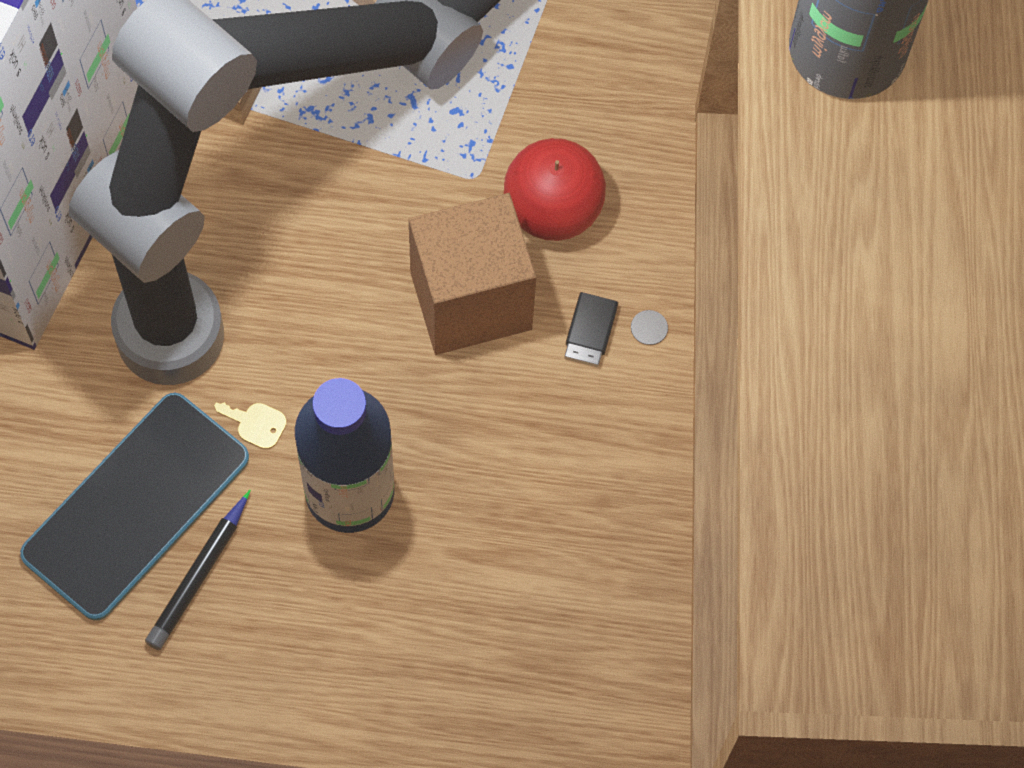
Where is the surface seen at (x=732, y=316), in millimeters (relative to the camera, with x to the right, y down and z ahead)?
(143, -44, 1614)

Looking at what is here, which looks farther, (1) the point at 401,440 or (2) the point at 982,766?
(1) the point at 401,440

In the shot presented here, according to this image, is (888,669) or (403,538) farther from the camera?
(403,538)

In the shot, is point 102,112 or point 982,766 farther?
point 102,112

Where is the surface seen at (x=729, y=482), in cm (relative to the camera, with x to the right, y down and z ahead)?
(13.7, 6.2, 157.4)

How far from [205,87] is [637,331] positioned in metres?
0.41

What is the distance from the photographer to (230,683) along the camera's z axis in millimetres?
1533

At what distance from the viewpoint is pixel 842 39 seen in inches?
51.65

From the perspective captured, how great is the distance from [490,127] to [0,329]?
350 mm

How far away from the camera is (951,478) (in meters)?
1.30

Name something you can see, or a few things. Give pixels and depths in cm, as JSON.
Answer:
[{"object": "key", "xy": [256, 423], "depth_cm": 159.1}, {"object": "coin", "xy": [649, 327], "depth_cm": 162.1}]

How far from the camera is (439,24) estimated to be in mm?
1604

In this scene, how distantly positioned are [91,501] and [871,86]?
55.6cm

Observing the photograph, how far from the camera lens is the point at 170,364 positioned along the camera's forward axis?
157.1 cm

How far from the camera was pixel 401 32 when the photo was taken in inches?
61.14

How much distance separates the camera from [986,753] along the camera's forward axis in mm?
1264

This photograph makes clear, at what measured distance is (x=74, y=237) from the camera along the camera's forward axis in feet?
5.25

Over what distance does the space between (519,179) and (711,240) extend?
135mm
